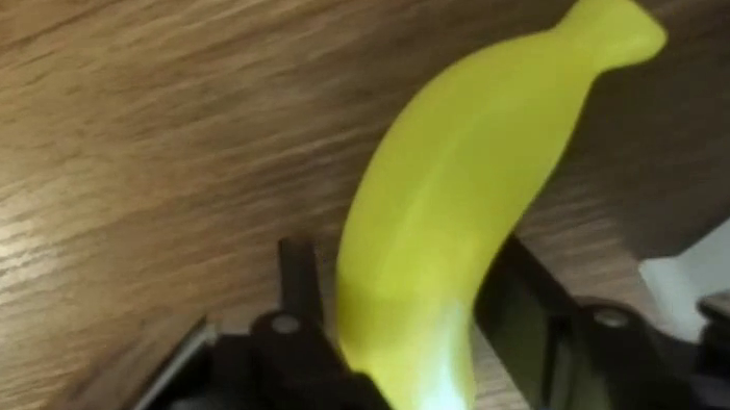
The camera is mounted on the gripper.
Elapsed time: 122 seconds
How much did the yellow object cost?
I can't tell its price from the photo.
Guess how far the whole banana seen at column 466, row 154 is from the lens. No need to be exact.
0.14 meters
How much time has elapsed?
122 seconds.
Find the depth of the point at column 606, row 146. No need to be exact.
0.16 meters
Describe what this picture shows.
A smooth yellow banana-shaped object sits between the dark fingers of a gripper, above a brown wood-grain surface.
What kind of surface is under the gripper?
A brown wood-grain surface.
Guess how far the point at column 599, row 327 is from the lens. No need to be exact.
0.13 meters
